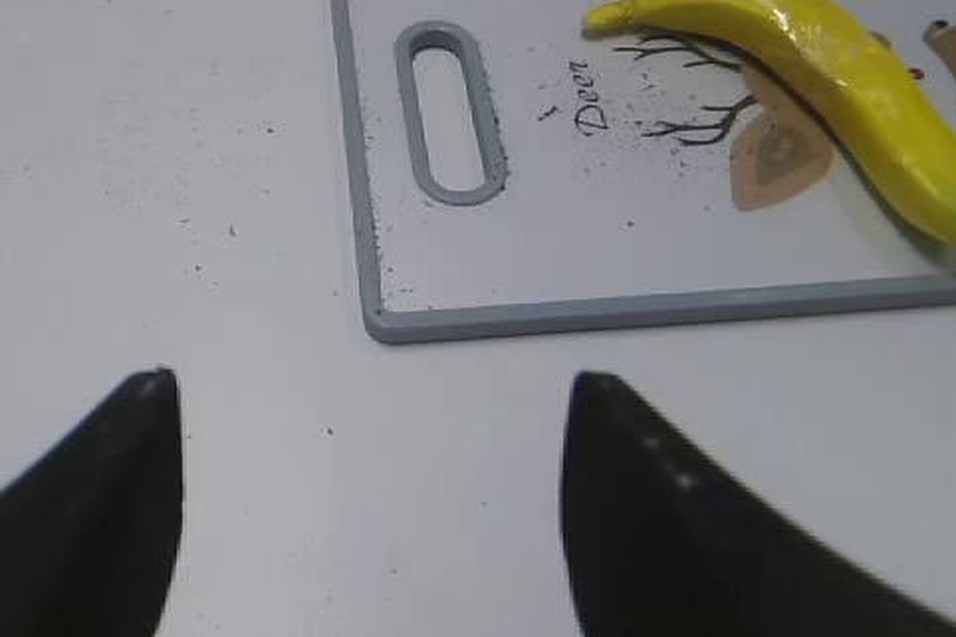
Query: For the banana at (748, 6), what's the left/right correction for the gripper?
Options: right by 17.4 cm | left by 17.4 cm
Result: right by 17.4 cm
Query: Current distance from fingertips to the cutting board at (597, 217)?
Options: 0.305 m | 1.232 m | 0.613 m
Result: 0.305 m
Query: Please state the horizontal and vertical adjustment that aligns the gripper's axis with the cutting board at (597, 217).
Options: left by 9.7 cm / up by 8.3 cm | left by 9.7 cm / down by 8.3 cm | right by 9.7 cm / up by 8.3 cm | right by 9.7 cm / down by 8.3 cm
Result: right by 9.7 cm / down by 8.3 cm
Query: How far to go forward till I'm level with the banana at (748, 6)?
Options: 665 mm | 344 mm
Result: 344 mm
